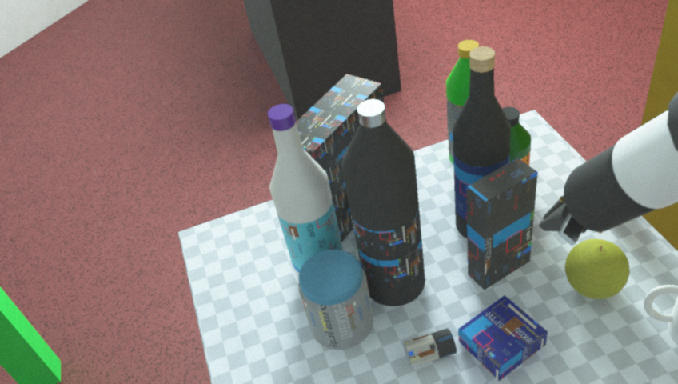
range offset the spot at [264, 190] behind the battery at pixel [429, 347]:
160.1 cm
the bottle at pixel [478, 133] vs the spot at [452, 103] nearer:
The bottle at pixel [478, 133]
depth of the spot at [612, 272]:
81.8 cm
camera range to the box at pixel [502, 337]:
81.0 cm
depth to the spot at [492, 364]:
79.2 cm
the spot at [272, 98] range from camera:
284.1 cm
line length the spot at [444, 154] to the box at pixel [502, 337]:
39.1 cm
